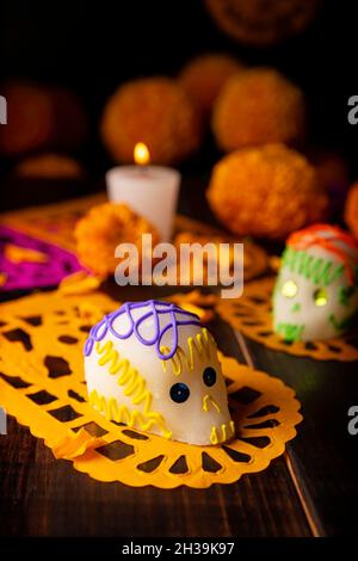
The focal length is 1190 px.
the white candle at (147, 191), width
4.2 cm

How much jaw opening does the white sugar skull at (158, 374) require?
5.1 cm

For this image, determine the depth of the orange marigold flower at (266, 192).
67.6 cm

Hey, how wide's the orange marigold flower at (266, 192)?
6.8 cm

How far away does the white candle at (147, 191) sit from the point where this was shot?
68.4 cm

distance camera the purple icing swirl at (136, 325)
47.6 cm

